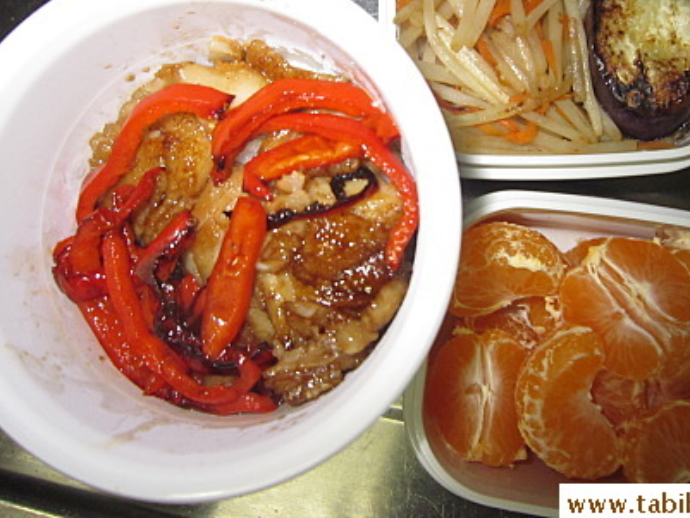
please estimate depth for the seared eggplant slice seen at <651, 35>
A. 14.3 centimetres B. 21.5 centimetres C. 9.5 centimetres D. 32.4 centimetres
D
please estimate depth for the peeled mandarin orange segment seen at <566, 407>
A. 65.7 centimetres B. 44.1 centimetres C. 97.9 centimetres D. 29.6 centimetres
D
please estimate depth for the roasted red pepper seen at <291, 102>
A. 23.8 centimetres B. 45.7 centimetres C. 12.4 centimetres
A
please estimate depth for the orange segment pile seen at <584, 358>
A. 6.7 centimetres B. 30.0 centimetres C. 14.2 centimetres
B
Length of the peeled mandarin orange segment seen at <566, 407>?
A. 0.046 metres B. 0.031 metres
A
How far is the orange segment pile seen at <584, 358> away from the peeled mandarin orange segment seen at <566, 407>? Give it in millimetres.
16 millimetres
